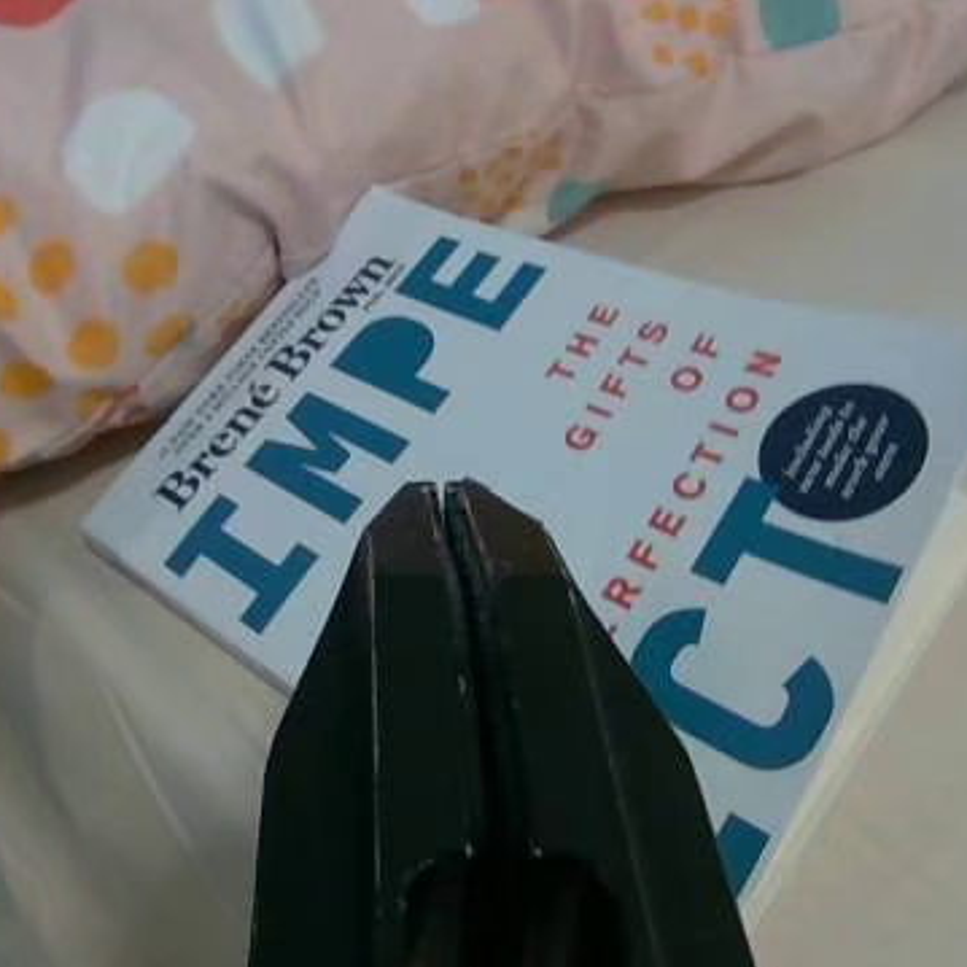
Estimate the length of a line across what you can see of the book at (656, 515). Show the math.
True size ≈ 19.8 cm
Edges: (259, 318), (920, 646)
Size in the image = √((920 − 259)² + (646 − 318)²) = 738 px
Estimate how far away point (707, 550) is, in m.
0.24
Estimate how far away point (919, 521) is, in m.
0.22
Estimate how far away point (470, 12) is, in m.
0.37
